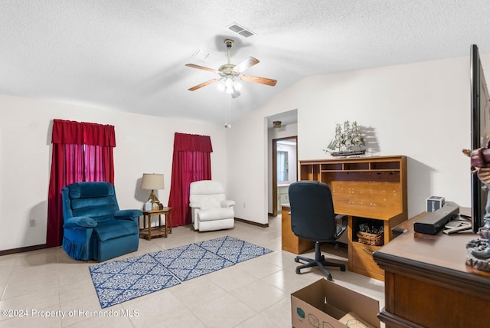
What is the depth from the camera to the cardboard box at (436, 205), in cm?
262.9
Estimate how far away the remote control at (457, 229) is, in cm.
107.7
